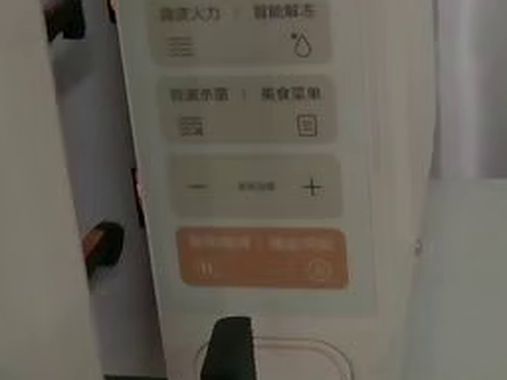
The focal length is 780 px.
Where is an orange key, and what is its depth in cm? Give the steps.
Position in the image: (262, 256)
Endpoints: (179, 258), (345, 258)
Apparent size = 345 − 179 = 166 px
Actual size ≈ 5.7 cm
Distance from the camera = focal length × actual size / apparent size = 780 × 5.7 / 166 = 26.8 cm
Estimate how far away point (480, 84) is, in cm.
59.0
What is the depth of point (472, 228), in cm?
45.9
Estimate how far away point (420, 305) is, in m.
0.384
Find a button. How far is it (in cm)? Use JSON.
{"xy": [278, 371], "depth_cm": 27.4}
